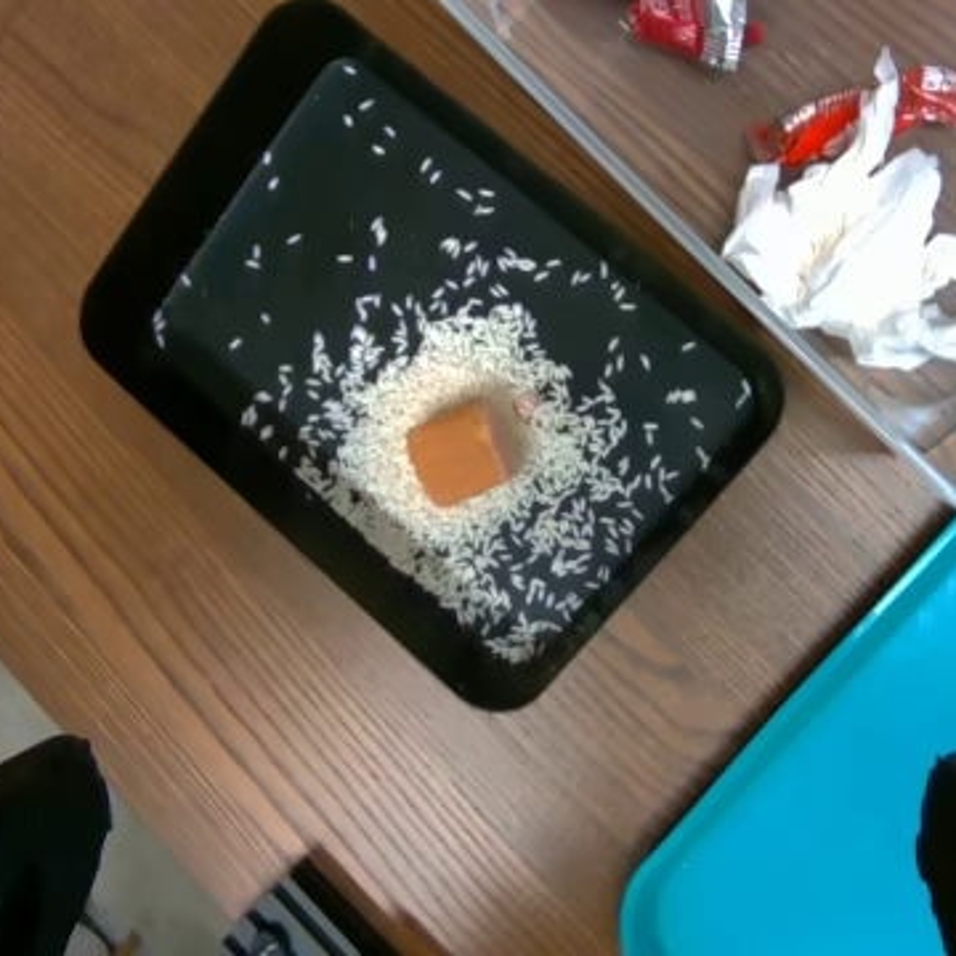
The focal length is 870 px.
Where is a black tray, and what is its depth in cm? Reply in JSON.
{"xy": [179, 373], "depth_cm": 42.0}
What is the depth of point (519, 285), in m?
0.378
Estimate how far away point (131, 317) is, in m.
0.413
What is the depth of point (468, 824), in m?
0.408
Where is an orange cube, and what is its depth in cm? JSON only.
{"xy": [463, 447], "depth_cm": 36.4}
